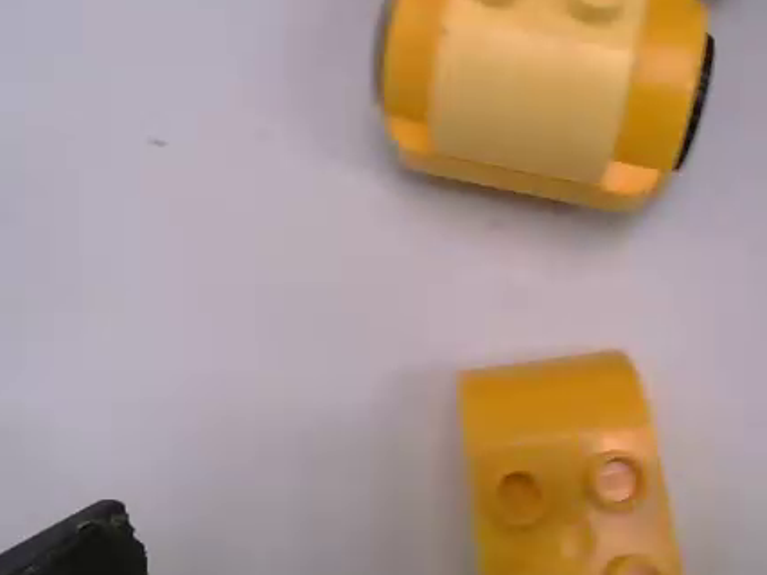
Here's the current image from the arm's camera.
<question>By how much, and which way, is the loose yellow block located at [577, 534] off to the side of the gripper? I need it in inches. Number only. Use signs: + is right.</question>
<answer>+0.6</answer>
<question>Need depth of the loose yellow block located at [577, 534] from the camera. I need it in inches. Number only.</question>
<answer>4.3</answer>
